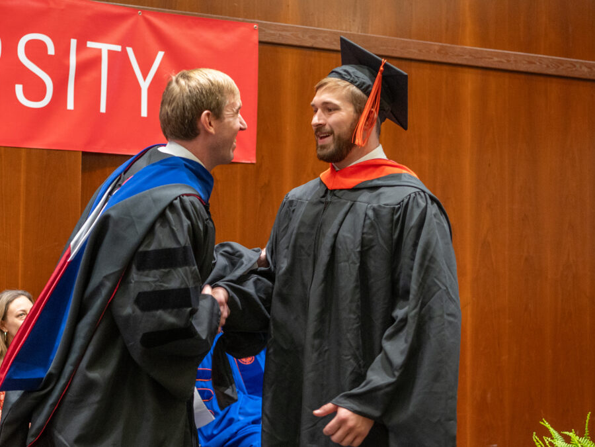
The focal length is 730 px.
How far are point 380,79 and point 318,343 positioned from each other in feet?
3.04

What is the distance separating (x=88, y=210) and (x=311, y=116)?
104 inches

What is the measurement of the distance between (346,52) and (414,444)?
1385mm

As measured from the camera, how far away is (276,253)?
103 inches

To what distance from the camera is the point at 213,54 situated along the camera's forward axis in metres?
4.48

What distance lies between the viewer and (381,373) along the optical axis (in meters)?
2.12

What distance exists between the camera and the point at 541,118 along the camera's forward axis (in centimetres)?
545

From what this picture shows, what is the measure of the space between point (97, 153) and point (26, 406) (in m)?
2.46

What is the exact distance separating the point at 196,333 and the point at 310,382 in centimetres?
44

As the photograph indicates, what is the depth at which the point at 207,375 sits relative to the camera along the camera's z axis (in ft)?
11.5

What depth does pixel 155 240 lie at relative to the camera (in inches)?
80.3

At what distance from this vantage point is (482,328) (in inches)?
204

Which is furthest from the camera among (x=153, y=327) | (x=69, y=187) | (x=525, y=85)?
(x=525, y=85)

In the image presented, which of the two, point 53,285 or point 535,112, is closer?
point 53,285

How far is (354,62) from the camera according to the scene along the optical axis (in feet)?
8.68

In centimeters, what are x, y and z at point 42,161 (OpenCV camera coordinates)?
(-145, -35, 411)

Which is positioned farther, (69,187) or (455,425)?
(69,187)

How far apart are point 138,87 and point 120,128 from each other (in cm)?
27

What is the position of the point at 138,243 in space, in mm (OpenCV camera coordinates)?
(-444, 55, 2027)

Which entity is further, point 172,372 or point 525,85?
point 525,85

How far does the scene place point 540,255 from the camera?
5.41 meters

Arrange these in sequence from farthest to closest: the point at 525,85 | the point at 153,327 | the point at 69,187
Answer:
the point at 525,85
the point at 69,187
the point at 153,327

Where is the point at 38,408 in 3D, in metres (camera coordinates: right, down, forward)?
(-0.74, 0.53, 2.05)
